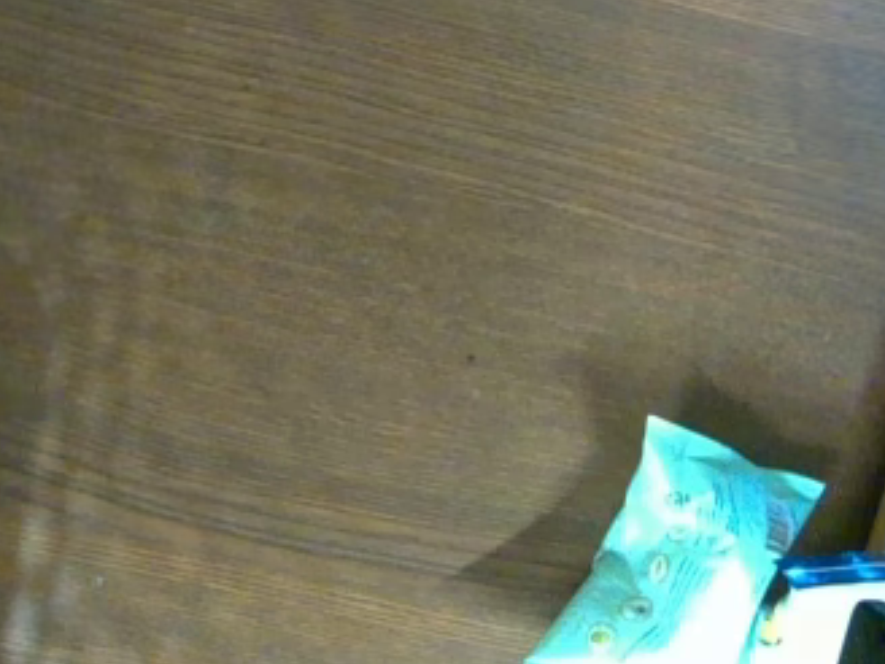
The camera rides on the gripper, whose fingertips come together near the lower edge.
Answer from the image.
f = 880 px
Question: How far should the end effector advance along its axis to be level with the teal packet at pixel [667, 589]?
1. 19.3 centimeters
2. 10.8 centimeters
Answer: 1

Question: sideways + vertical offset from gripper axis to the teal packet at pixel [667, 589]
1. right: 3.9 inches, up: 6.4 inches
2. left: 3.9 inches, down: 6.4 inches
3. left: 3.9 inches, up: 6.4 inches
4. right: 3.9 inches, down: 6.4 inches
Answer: 4

